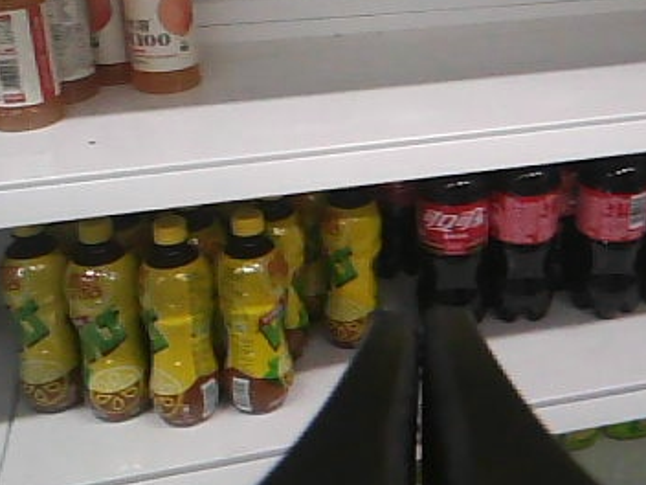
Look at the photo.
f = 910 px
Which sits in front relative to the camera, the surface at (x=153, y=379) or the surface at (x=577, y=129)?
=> The surface at (x=577, y=129)
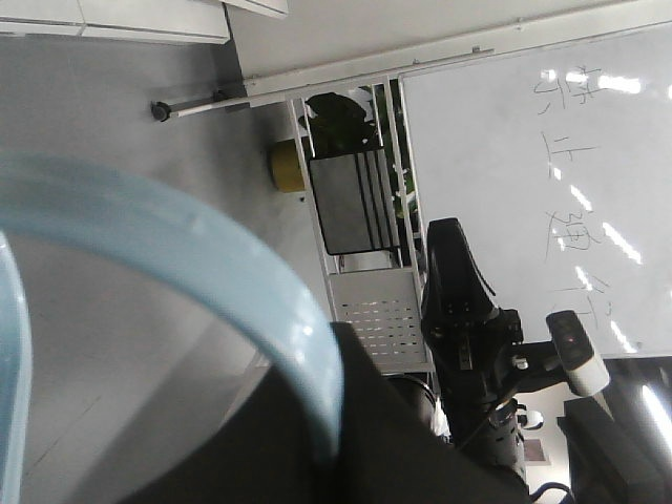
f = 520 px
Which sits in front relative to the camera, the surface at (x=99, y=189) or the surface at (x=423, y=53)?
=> The surface at (x=99, y=189)
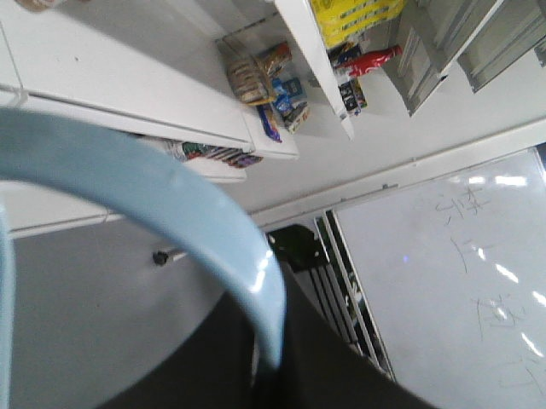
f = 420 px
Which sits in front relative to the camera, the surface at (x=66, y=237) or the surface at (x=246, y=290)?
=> The surface at (x=246, y=290)
